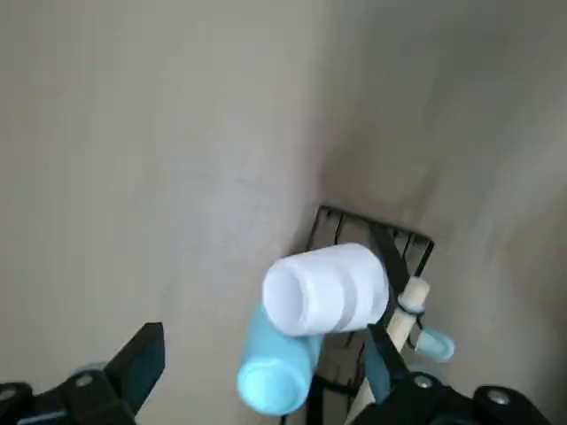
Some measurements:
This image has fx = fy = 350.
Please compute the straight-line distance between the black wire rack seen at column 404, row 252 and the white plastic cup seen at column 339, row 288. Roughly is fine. roughly 6 inches
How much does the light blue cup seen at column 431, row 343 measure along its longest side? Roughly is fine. I'd guess 1 inch.
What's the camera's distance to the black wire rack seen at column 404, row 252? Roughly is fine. About 15 inches.
